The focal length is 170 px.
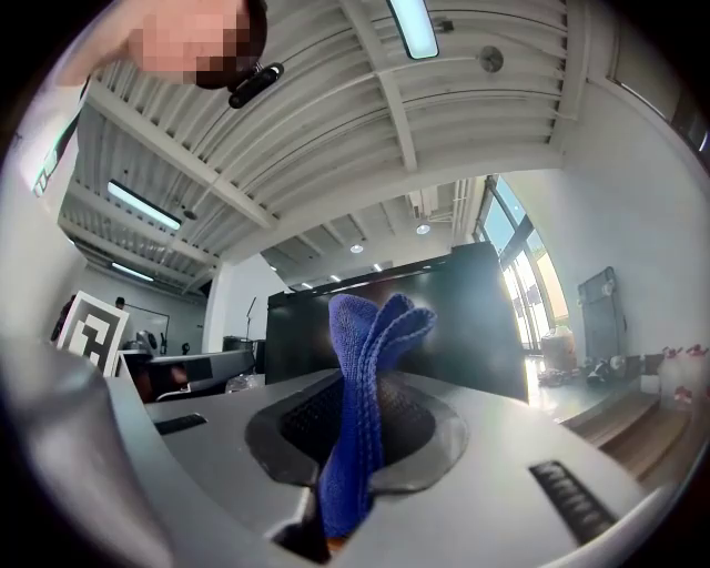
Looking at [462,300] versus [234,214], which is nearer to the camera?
[462,300]

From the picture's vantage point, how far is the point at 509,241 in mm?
3228

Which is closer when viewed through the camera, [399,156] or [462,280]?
[462,280]

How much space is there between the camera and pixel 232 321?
2.680 metres

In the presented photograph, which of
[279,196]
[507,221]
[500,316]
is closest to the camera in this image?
[500,316]

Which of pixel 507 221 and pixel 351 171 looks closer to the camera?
pixel 351 171

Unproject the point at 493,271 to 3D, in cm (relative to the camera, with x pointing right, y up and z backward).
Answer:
(16.6, 2.0, -17.7)

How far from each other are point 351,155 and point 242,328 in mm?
3402

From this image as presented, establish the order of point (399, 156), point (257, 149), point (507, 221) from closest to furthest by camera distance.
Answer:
point (257, 149), point (399, 156), point (507, 221)

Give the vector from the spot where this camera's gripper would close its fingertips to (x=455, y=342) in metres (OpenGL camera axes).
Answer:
(0.116, -0.010, -0.065)

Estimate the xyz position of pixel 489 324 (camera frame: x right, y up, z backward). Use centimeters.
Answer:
(14.9, -4.3, -16.2)

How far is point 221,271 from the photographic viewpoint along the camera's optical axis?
2.590m

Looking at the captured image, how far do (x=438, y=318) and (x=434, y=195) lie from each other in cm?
542.7

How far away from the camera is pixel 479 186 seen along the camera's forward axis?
3591 millimetres

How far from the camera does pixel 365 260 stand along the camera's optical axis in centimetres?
557.8

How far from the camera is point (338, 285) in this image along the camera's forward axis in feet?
0.842

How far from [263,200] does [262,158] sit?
588 millimetres

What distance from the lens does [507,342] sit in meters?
0.149

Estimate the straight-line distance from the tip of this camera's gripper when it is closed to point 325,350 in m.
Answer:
0.140

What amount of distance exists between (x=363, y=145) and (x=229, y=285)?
318.3cm

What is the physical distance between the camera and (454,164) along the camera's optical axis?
4.411ft

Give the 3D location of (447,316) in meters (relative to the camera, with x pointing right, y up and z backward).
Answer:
(0.103, -0.035, -0.183)

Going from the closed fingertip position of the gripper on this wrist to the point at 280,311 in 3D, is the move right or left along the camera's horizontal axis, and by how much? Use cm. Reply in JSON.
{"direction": "left", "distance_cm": 14.6}

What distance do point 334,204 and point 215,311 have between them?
8.927 ft

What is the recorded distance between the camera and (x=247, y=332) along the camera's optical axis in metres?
2.887

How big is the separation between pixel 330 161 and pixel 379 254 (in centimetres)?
423.3

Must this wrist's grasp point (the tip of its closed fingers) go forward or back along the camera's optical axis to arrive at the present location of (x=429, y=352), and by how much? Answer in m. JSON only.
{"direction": "forward", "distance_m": 0.073}
